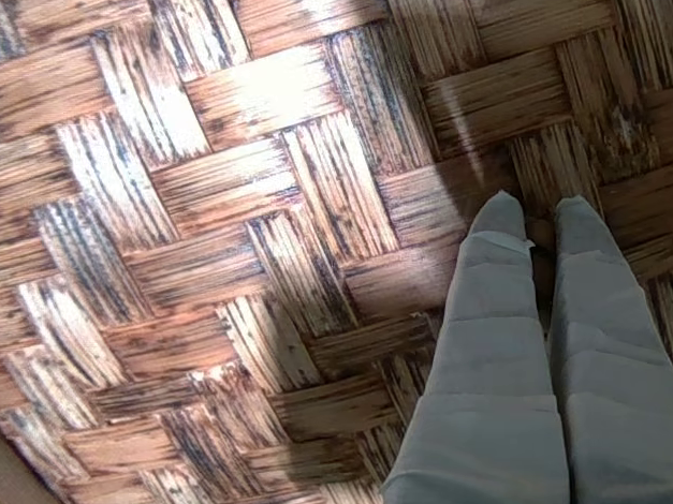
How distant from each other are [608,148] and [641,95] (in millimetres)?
13

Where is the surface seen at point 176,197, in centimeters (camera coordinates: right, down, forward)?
(-3.4, -1.2, 16.5)

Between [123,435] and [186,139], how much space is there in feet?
0.250

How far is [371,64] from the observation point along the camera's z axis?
0.489 ft

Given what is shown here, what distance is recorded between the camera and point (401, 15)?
14.5 centimetres

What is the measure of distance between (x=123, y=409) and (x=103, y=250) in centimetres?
4.0

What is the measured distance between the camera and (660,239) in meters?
0.153

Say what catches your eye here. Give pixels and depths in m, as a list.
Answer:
- lid (217, 122): 0.158 m

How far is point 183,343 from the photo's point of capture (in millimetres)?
175

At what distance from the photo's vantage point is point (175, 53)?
0.507ft

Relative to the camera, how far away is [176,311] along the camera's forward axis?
6.81 inches

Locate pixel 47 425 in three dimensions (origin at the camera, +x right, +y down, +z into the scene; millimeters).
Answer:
(-68, 42, 186)

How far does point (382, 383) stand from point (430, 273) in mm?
32

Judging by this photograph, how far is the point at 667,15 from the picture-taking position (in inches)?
5.40

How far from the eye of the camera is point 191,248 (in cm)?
16.8
